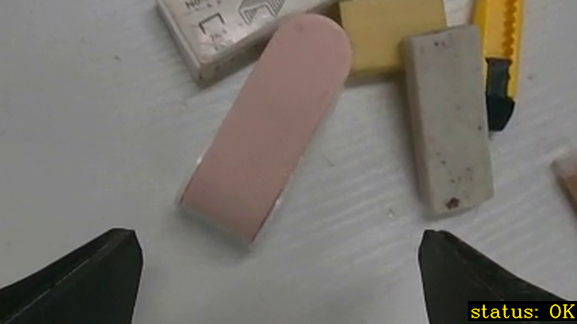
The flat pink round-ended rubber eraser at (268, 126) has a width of 23 mm.
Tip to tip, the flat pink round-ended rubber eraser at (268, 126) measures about 64 mm.
